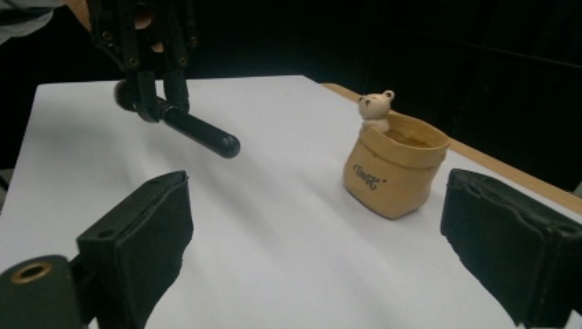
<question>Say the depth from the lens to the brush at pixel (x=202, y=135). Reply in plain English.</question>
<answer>It's 209 mm away.</answer>
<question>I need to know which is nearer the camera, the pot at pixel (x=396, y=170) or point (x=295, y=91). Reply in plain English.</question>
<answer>Should be the pot at pixel (x=396, y=170).</answer>
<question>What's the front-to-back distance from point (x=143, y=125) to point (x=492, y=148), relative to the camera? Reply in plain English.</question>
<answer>That's about 1509 mm.</answer>
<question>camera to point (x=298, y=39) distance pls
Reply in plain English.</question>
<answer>Its depth is about 1203 mm.</answer>
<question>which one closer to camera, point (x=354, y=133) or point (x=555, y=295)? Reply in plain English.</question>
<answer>Point (x=555, y=295).</answer>
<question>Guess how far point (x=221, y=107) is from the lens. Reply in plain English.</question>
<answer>That's 474 mm.</answer>
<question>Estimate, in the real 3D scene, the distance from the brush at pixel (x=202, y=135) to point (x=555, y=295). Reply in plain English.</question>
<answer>roughly 194 mm</answer>
